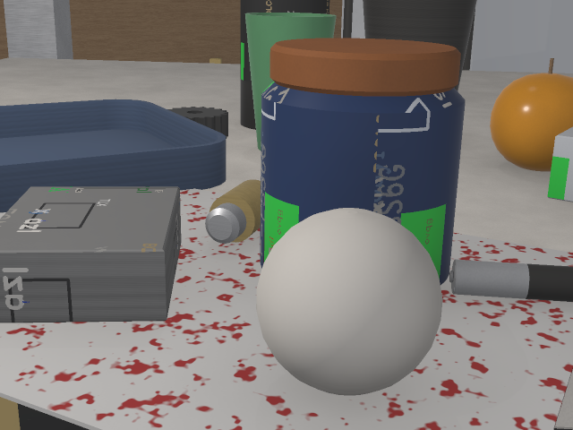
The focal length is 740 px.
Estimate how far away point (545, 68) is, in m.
3.214
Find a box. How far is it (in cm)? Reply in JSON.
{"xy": [89, 254], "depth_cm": 26.6}
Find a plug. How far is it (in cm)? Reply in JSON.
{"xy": [235, 213], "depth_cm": 34.5}
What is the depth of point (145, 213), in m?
0.308
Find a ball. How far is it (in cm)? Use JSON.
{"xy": [349, 301], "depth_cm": 20.1}
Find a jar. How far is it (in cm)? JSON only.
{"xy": [363, 136], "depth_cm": 26.4}
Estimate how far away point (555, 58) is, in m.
3.166
